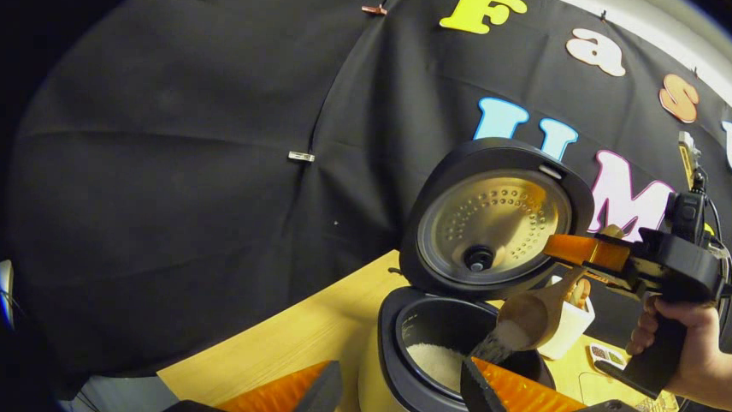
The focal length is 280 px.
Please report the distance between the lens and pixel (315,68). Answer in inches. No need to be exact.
Roughly 31 inches

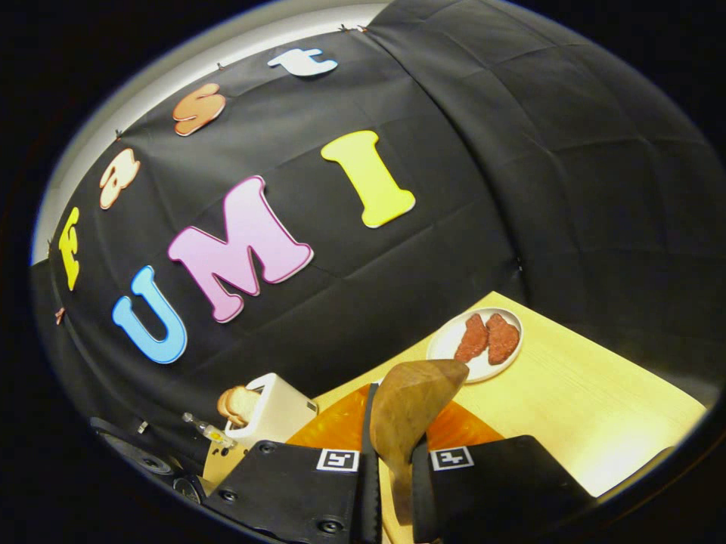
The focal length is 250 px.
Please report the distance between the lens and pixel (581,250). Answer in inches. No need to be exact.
Roughly 20 inches

